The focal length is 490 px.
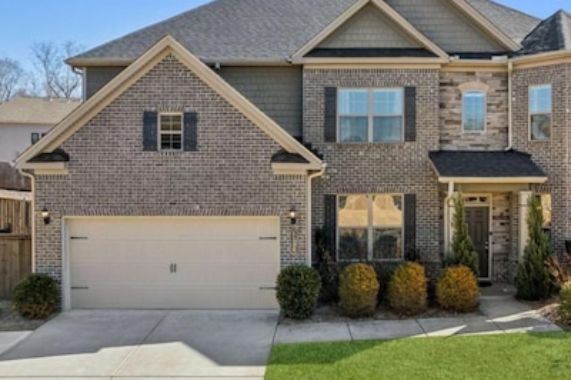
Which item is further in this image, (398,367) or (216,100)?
(216,100)

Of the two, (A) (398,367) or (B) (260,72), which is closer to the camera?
(A) (398,367)

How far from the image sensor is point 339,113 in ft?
42.8

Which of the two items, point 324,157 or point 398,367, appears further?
point 324,157

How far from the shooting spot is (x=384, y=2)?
1325 centimetres

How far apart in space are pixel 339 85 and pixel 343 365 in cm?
745

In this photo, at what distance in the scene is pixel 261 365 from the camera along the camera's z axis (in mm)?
8538

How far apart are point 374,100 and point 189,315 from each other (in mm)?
7075

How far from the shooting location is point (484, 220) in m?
13.3

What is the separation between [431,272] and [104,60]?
10.7m

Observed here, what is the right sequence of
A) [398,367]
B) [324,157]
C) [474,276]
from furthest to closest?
[324,157], [474,276], [398,367]

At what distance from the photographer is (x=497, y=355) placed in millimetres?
8362

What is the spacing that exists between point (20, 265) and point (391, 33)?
11.0m

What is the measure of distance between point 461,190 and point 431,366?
18.8 feet

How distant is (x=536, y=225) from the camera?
1150 cm

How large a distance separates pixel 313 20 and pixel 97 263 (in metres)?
9.23

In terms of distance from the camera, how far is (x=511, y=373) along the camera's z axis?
24.9ft

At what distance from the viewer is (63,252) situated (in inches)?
466

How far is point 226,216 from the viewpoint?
1149 centimetres

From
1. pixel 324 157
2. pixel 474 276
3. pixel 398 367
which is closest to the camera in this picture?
pixel 398 367

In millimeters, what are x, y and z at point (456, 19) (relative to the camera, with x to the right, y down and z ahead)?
(4896, -4903, 13362)

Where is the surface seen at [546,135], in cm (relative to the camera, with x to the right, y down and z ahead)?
(706, -149, 1252)

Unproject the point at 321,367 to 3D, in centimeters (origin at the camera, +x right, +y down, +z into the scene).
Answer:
(62, 291, 816)
